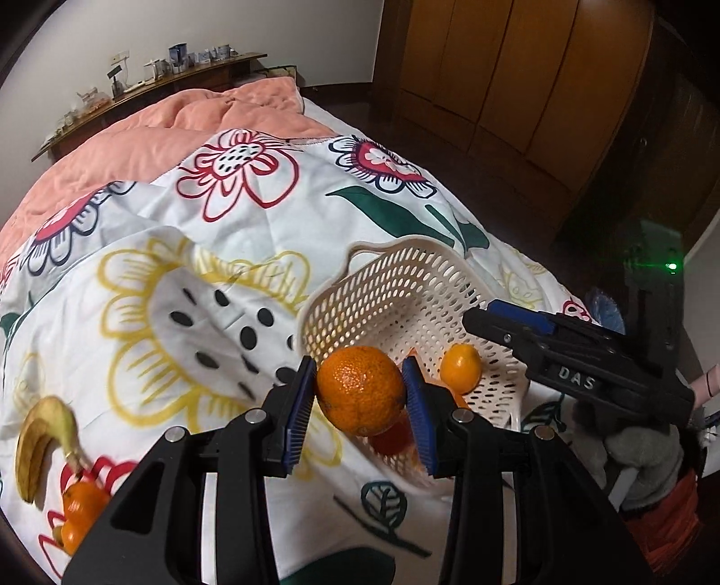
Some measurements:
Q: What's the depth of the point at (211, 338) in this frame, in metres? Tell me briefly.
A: The point at (211, 338) sits 0.186 m from the camera.
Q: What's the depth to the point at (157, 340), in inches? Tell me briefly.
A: Seen from the camera, the point at (157, 340) lies at a depth of 5.6 in.
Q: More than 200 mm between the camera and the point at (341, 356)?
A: nope
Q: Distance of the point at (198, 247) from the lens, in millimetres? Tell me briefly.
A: The estimated depth of the point at (198, 247) from the camera is 263 mm.
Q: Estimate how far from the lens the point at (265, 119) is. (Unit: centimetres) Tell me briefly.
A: The range from the camera to the point at (265, 119) is 57.7 cm.
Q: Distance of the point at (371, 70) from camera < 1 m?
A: nope
